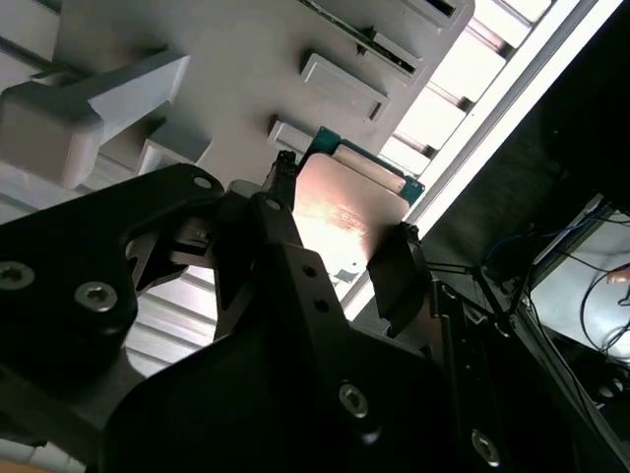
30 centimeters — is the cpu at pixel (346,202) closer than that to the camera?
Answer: yes
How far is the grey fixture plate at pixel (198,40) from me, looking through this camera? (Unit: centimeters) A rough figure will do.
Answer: approx. 24 centimeters
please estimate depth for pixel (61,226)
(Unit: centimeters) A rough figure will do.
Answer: approx. 7 centimeters
